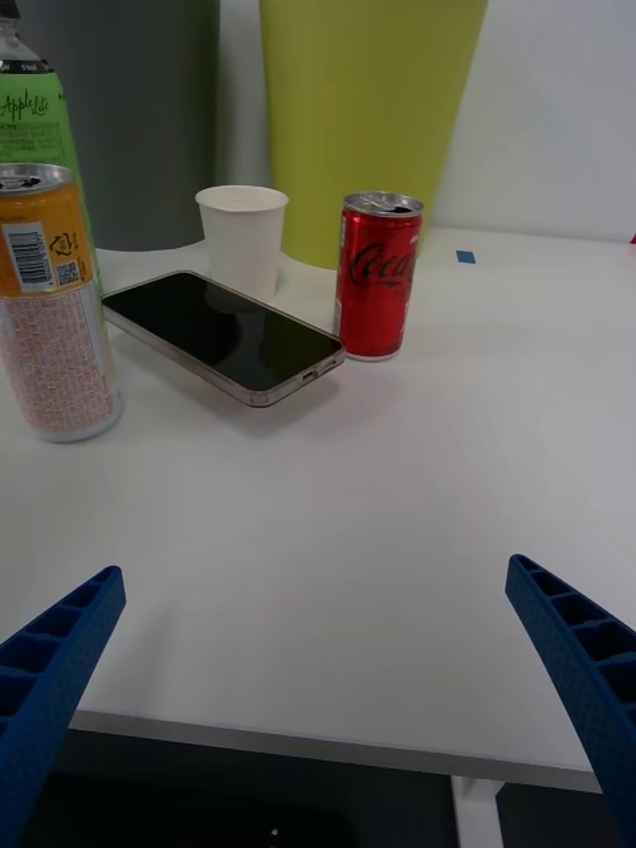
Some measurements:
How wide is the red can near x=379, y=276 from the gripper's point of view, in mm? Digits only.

49

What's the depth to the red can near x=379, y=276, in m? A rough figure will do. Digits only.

0.33

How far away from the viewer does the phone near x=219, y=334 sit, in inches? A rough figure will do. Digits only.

13

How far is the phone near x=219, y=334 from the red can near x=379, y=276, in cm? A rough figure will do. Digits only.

11

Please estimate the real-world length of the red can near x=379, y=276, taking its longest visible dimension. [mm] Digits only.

111

